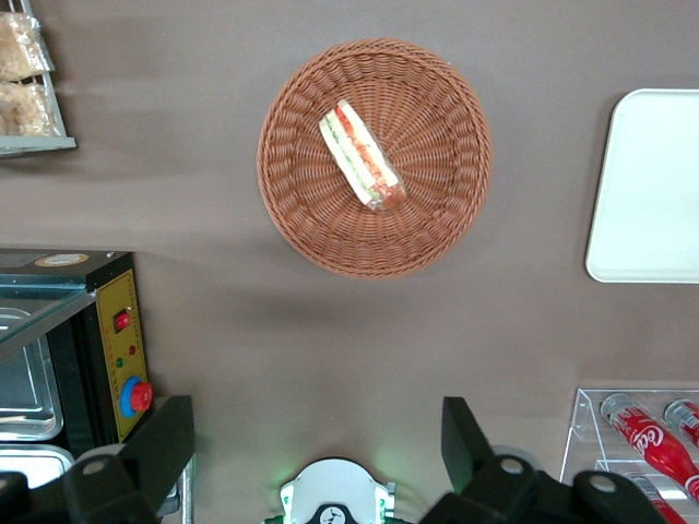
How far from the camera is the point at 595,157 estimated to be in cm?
58.0

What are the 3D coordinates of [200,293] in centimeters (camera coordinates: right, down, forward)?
(-23.0, 3.9, 64.0)

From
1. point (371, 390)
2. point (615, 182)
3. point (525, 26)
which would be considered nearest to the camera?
point (525, 26)

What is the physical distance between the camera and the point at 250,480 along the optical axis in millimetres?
742

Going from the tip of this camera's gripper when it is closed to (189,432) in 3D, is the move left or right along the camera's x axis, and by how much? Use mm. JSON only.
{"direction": "left", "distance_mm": 44}

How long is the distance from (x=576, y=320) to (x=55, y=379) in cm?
74.1

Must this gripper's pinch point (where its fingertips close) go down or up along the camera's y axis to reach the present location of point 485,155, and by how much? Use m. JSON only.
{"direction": "up", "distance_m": 0.191}

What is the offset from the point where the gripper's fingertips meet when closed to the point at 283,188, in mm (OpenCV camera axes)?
(-79, -158, 398)

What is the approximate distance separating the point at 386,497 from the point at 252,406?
282mm

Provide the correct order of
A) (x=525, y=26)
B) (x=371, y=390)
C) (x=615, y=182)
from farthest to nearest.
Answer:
(x=371, y=390), (x=615, y=182), (x=525, y=26)

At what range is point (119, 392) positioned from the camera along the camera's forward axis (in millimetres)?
584

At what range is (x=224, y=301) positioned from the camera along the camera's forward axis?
0.64 metres

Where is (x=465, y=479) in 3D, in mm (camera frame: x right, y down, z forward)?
(31, 58, 116)

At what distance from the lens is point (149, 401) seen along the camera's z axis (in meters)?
0.63

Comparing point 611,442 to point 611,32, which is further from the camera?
point 611,442

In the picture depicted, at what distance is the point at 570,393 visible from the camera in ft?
2.26

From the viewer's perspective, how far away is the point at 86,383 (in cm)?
54.1

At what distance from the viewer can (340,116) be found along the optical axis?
51.9 centimetres

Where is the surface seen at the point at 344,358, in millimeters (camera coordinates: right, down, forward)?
(-13, 144, 670)

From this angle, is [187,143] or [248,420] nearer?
[187,143]

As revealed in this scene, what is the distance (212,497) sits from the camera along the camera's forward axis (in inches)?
29.64

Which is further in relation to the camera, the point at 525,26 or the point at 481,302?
the point at 481,302

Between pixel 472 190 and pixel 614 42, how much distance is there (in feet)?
0.86

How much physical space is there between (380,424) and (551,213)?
0.43 metres

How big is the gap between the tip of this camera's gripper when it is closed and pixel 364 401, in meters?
0.56

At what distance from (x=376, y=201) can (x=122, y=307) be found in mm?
391

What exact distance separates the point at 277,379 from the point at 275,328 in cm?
9.1
